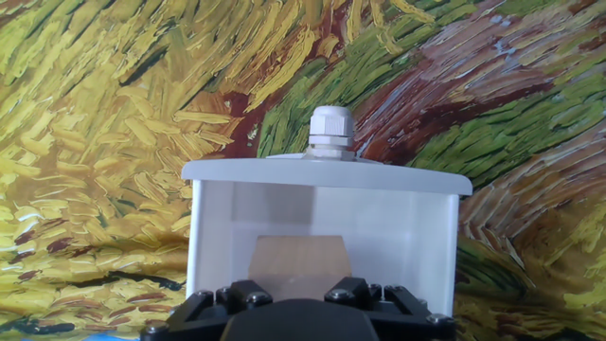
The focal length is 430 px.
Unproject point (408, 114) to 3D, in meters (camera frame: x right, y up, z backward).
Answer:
(0.104, 0.053, -0.433)

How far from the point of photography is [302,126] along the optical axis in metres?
0.436

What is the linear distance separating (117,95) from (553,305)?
48.7 centimetres

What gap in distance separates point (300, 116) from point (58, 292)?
0.307 meters

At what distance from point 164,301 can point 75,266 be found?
0.098 m

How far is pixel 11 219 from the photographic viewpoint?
1.453 ft

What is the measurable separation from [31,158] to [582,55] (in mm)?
568

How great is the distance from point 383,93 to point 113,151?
283 mm

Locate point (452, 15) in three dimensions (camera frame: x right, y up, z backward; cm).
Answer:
(14.7, 15.1, -43.1)

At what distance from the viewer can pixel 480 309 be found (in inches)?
16.92

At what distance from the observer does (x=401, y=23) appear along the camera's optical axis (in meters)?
0.432

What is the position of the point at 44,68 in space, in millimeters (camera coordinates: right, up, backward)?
(-268, 100, -440)

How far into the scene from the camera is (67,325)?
440 millimetres

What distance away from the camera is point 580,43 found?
42.8cm

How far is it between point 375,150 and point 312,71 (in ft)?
0.335

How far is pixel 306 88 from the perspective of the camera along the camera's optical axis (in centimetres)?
43.5

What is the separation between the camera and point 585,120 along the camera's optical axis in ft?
1.404

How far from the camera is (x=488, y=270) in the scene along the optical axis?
42.9cm
